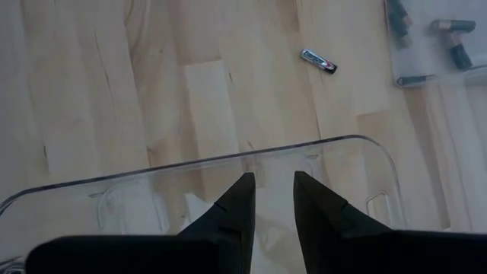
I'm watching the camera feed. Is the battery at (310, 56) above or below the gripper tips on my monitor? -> above
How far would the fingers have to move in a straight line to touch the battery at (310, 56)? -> 20.3 centimeters
